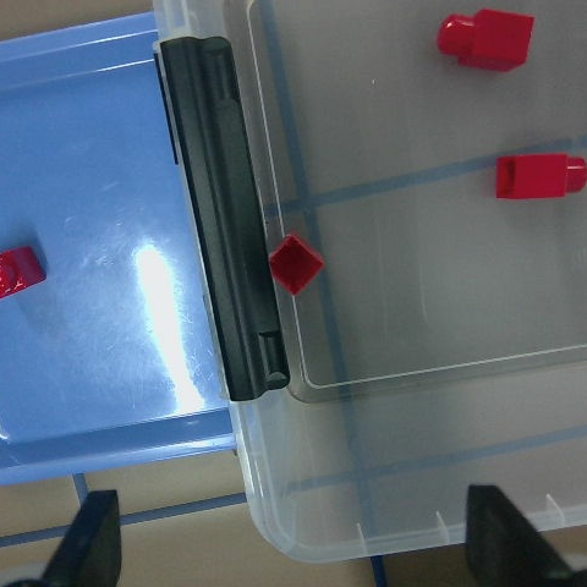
offset to the hollow red cube-like block @ (491,39), gripper frame (inches; positive means left and up and forward)	[-6.0, +8.1, +9.9]
offset from gripper axis to the tiny bright red plastic block @ (295,262) (inches; positive means left and up)	[-0.8, +2.1]
fingertips to the tiny bright red plastic block @ (295,262) along approach axis (inches)	9.5
